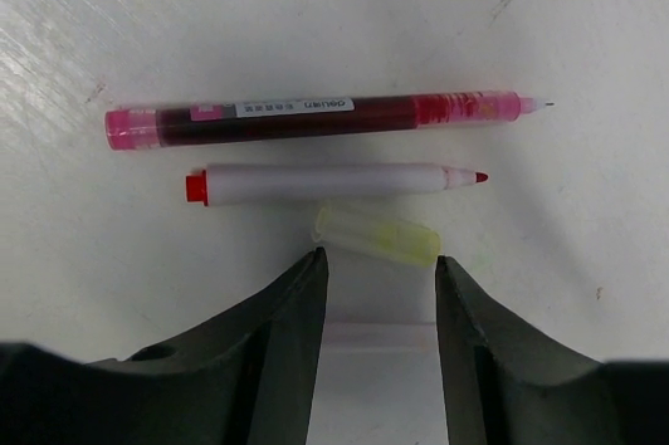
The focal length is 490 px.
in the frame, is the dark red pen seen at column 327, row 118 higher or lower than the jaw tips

higher

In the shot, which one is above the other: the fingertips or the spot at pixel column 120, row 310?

the fingertips

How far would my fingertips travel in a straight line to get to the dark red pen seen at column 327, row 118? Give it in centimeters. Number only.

4.6

